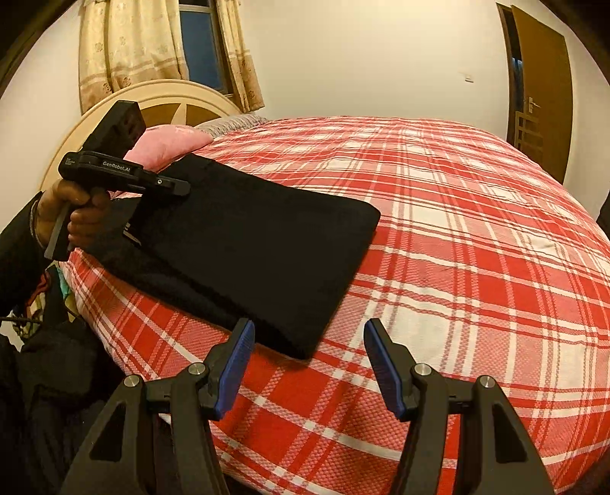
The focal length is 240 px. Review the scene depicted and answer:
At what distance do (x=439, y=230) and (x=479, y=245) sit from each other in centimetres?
5.2

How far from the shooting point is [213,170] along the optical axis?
0.267 m

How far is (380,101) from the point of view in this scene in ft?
5.396

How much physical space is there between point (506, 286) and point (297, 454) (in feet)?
0.727

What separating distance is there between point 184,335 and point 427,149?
63.5 cm

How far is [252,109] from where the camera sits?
1.736 m

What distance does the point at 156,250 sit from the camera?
0.738 ft

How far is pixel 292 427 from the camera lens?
0.126 m

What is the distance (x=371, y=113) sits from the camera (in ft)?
5.688

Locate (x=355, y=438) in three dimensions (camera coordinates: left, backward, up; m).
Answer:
(-0.030, -0.115, -0.112)

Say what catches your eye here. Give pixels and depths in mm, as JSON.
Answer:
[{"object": "black pants", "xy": [259, 244], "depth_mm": 222}, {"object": "red plaid bed", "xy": [458, 229], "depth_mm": 232}, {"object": "pink pillow", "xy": [168, 143], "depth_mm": 778}]

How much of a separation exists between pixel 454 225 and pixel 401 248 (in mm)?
89

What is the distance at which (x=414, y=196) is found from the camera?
30.0cm

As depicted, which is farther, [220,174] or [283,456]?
[220,174]

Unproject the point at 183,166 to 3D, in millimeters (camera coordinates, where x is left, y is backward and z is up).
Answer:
(166, -263, 128)

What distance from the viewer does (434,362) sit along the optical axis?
5.28 inches

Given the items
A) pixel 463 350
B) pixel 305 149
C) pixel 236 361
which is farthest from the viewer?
pixel 305 149

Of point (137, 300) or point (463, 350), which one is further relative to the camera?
point (137, 300)
